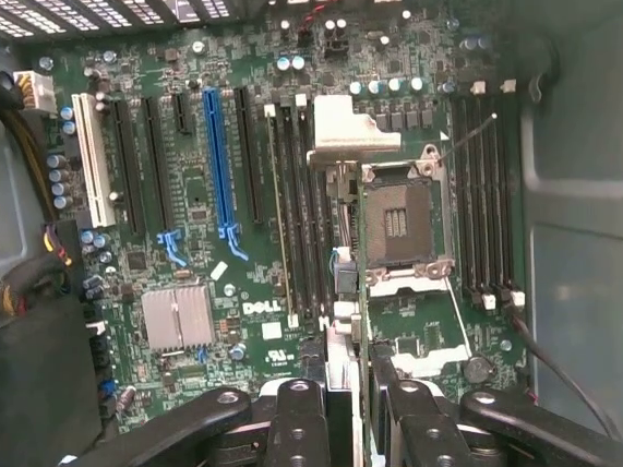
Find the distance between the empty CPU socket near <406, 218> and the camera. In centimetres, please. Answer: 29.7
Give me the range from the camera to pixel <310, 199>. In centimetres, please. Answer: 29.2
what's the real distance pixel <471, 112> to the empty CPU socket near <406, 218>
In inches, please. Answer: 3.3
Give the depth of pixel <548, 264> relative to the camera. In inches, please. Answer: 11.0
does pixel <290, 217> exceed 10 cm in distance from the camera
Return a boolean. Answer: True
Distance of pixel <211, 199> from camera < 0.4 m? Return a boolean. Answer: True
